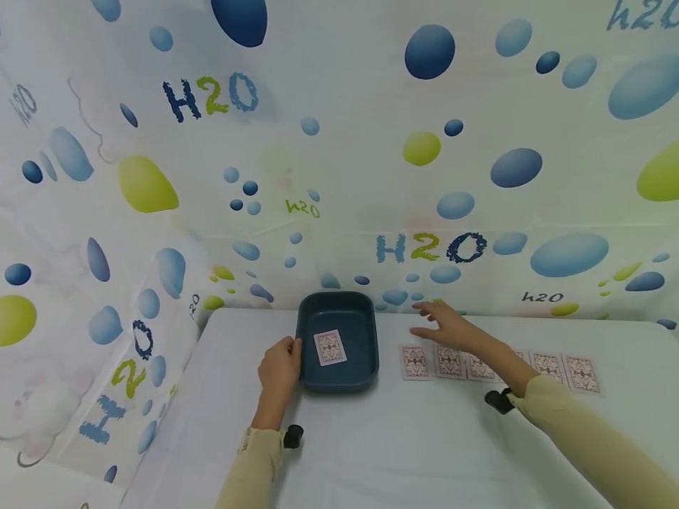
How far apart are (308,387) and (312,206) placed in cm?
39.1

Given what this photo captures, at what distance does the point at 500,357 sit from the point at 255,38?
22.41 inches

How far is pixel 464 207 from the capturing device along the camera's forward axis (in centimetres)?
57.8

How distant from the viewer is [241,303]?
0.854 meters

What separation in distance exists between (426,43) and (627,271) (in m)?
0.651

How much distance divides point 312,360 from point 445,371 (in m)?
0.267

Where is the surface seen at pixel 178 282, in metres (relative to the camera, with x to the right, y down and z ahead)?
(-0.350, 0.067, 0.712)

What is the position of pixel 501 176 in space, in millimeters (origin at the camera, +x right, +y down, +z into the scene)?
(246, -132, 532)

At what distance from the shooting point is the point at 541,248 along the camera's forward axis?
25.35 inches

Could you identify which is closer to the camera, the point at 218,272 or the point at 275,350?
the point at 275,350

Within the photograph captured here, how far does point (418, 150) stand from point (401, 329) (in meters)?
0.441

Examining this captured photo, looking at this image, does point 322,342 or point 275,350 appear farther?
point 322,342

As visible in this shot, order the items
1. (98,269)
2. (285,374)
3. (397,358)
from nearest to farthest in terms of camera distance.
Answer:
(98,269), (285,374), (397,358)

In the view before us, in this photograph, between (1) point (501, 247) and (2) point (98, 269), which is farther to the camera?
(1) point (501, 247)

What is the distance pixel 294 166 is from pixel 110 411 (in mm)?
494

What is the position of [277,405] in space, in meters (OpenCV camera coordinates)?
(-0.099, 0.266, 0.532)

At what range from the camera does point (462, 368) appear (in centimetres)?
69.2

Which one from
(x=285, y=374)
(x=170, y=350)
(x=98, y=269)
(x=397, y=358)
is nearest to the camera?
(x=98, y=269)

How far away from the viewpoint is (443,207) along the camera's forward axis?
580mm

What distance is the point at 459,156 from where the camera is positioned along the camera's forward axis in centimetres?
50.8

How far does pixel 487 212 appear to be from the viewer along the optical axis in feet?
1.918

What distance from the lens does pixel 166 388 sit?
62.5 centimetres

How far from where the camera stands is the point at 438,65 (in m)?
0.418
